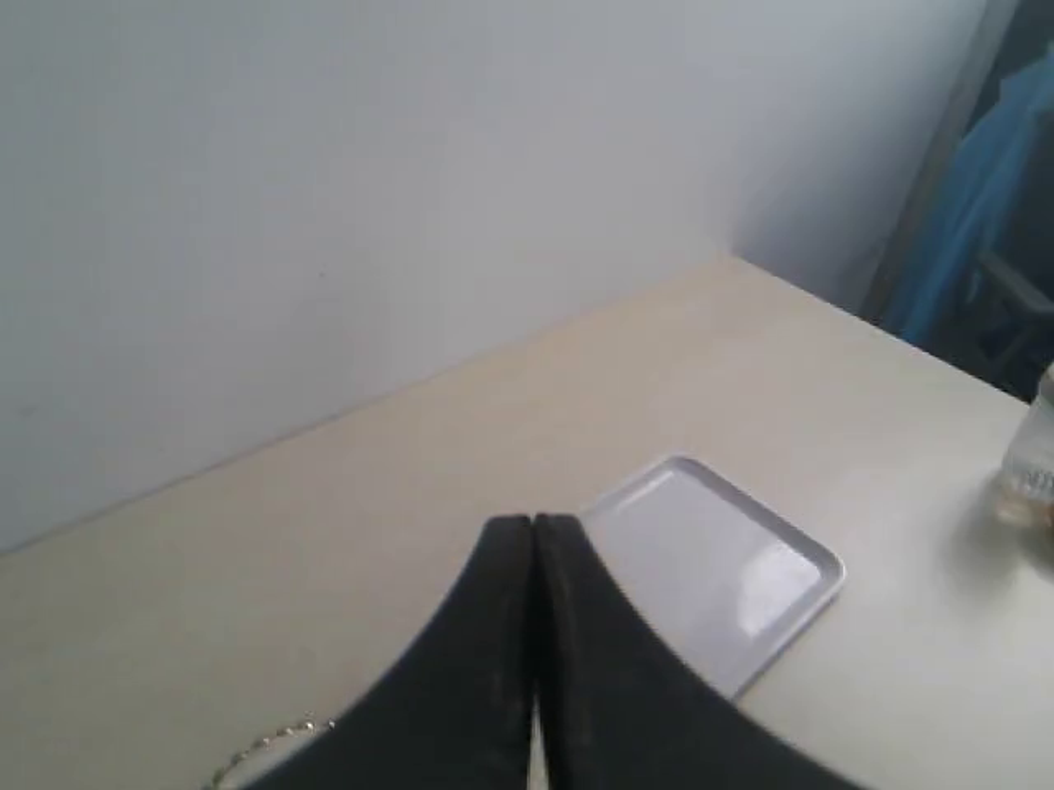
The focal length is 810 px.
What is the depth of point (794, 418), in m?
0.866
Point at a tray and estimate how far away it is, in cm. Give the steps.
Location: (722, 576)
Edge pixels: (630, 481), (792, 640)
Apparent size = sqrt((792 - 630)**2 + (640 - 481)**2) = 227 px
Actual size ~ 19.3 cm
Depth = focal length * actual size / apparent size = 810 * 19.3 / 227 = 68.9 cm
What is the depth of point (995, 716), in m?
0.593
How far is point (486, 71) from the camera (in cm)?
70.1
